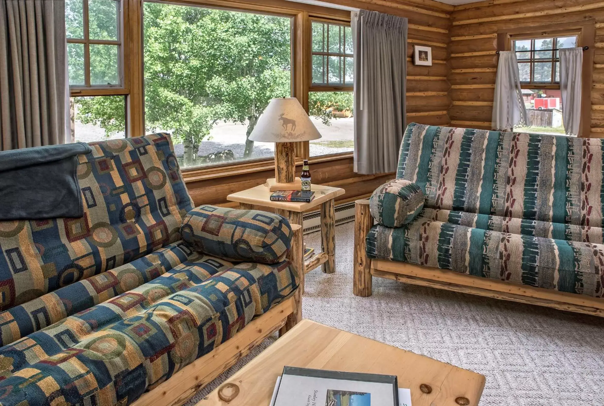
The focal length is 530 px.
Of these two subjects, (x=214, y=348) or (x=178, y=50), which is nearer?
(x=214, y=348)

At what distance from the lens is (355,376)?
1.42m

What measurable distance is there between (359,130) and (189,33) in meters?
1.78

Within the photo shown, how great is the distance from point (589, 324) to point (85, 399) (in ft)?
7.95

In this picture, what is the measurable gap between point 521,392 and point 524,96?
14.2 feet

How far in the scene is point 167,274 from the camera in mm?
2217

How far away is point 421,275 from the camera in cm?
288

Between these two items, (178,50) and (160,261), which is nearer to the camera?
(160,261)

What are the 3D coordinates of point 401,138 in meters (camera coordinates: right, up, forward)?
(0.96, 0.62, 5.12)

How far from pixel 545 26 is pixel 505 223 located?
132 inches

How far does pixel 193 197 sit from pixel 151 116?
2.01ft

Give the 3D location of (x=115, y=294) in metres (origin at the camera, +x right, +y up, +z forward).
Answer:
(-0.72, -0.35, 2.07)

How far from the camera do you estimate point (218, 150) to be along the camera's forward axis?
393 cm

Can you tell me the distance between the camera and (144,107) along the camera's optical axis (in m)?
3.38

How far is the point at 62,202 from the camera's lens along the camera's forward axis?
6.88 feet

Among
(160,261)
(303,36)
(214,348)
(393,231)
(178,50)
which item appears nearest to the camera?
(214,348)

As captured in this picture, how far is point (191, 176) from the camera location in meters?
3.69

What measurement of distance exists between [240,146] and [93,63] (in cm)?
130

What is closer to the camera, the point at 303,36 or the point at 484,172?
the point at 484,172

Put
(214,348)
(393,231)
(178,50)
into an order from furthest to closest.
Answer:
(178,50) → (393,231) → (214,348)

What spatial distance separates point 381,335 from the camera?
259cm

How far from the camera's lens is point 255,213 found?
2.38 metres

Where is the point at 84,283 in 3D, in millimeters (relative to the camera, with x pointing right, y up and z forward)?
(-830, -308, 2023)
